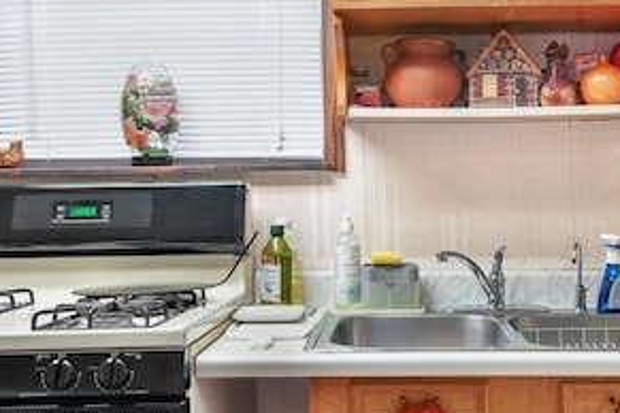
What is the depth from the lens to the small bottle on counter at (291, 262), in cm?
200.8
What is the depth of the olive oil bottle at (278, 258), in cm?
192.5
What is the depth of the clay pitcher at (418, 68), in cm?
192.2
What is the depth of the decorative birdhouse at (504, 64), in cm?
191.3
